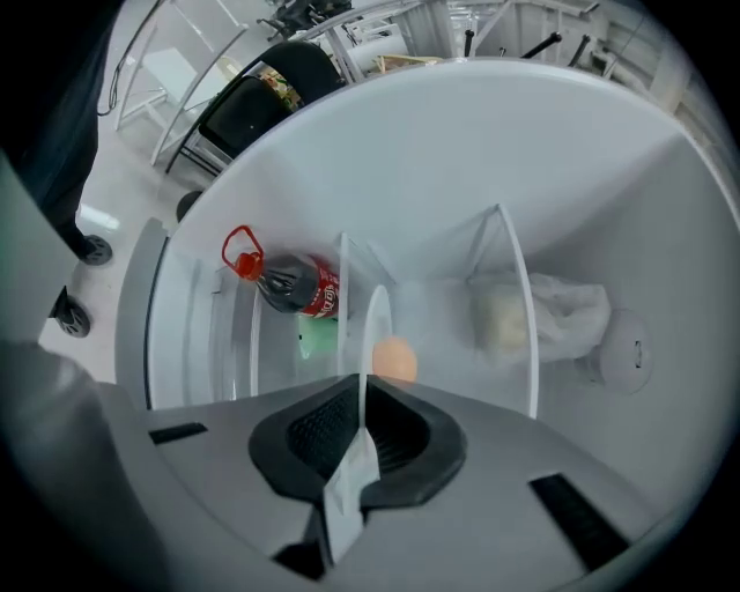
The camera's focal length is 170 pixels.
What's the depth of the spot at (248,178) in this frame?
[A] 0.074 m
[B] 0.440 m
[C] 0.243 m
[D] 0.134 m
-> [D] 0.134 m
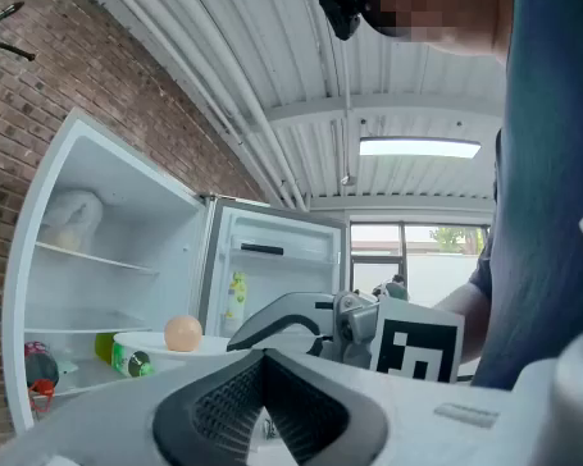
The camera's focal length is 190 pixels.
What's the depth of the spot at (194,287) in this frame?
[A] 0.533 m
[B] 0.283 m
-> [A] 0.533 m
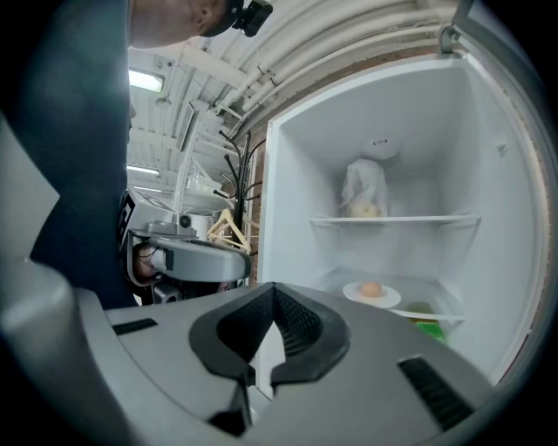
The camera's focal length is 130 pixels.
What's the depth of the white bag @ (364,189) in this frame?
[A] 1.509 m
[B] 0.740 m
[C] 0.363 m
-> [C] 0.363 m
